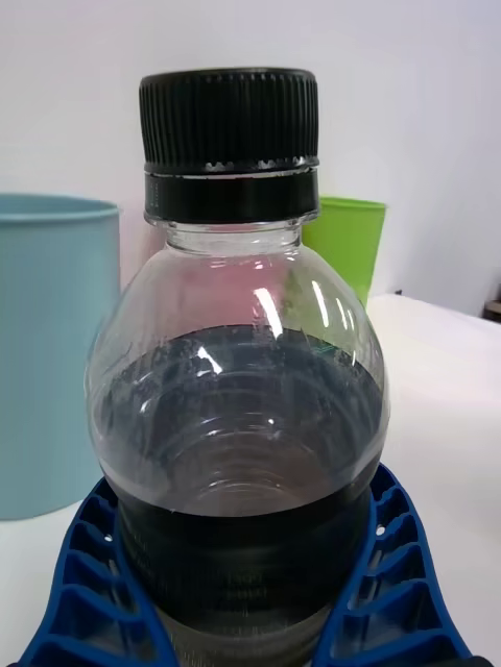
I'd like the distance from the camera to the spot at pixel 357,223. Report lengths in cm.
55.5 centimetres or so.

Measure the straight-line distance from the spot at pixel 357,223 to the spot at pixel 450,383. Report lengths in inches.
~10.1 inches

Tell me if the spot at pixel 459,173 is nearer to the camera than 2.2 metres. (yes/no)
yes

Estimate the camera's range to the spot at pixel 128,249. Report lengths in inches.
It's 21.0 inches away.

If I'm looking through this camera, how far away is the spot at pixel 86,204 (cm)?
About 35.7 centimetres from the camera.

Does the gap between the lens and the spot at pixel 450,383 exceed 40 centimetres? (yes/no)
yes

